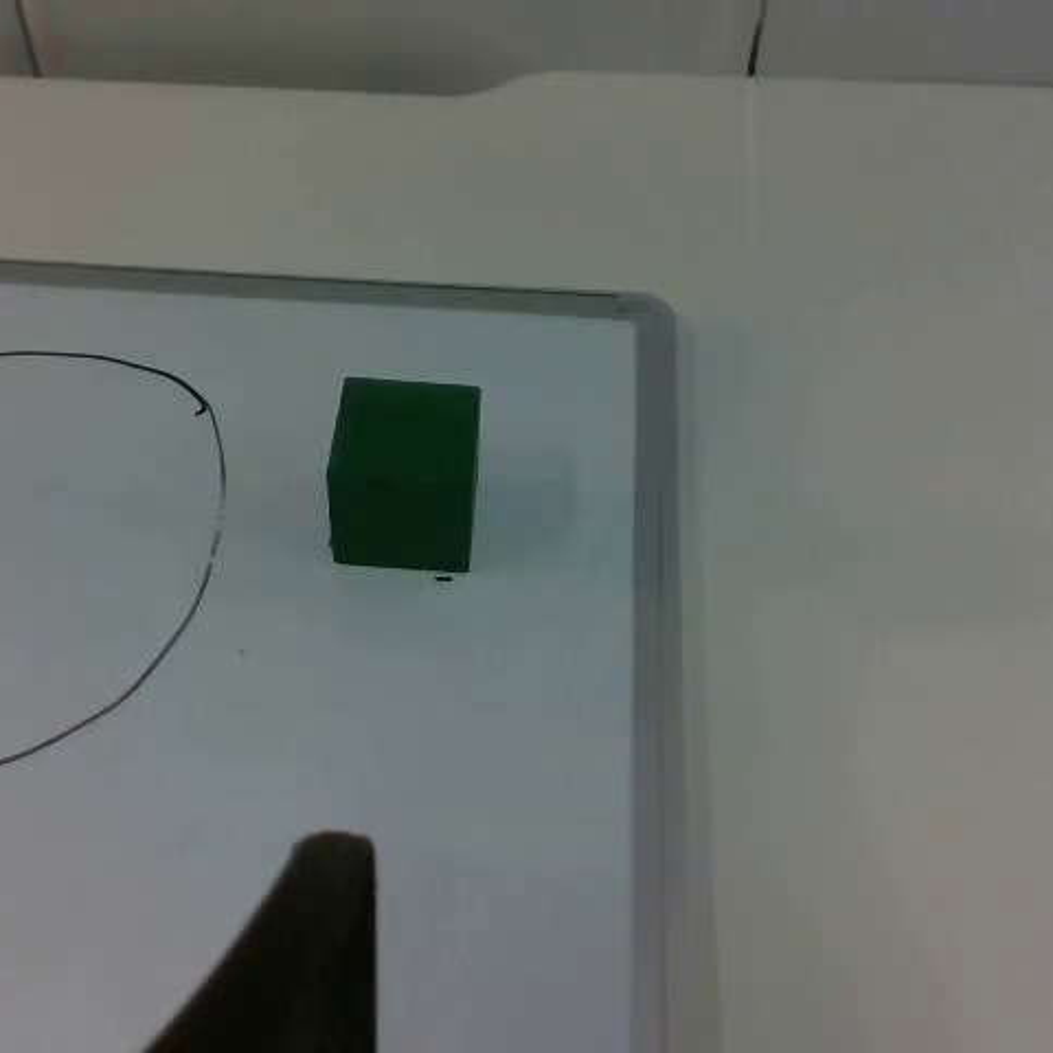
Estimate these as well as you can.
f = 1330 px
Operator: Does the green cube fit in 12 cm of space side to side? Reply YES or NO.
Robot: YES
